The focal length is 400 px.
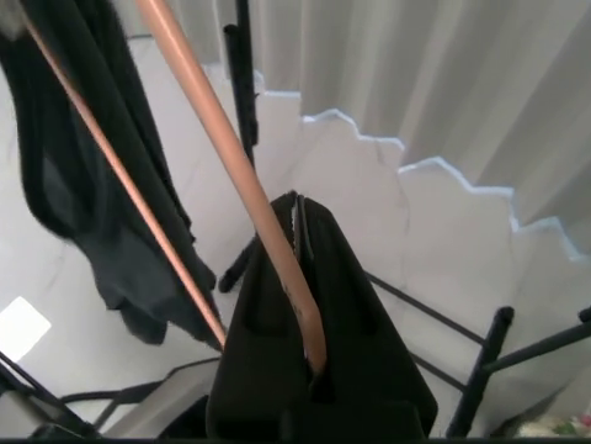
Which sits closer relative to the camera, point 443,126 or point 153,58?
point 443,126

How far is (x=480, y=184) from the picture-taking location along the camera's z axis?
1.363 meters

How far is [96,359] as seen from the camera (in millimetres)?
1067

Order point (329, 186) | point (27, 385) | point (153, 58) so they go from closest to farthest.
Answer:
1. point (27, 385)
2. point (329, 186)
3. point (153, 58)

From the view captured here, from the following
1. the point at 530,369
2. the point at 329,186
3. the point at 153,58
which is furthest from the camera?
the point at 153,58

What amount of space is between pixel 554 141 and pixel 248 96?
0.875m

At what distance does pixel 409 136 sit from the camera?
1362 mm

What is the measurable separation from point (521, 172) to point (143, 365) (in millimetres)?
1256

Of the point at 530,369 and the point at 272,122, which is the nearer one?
the point at 530,369

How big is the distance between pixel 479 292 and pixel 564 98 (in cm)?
56.1

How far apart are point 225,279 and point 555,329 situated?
0.943m

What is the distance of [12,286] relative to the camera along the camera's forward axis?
3.781 feet

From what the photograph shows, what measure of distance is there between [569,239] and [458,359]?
1.768 ft

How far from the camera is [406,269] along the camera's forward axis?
124.8cm

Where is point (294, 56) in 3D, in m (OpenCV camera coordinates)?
(-0.006, -0.600, 1.437)

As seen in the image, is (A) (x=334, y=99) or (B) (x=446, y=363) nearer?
(B) (x=446, y=363)

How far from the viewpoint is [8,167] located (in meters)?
1.368

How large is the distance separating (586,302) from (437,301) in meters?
0.419

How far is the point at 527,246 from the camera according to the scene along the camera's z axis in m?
1.289

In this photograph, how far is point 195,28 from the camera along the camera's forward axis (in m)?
1.511

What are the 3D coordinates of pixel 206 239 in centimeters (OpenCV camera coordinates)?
(-29.2, 5.7, 127.2)

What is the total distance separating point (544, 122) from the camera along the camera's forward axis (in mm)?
1101

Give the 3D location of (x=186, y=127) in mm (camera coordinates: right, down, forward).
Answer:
(-422, -364, 1498)
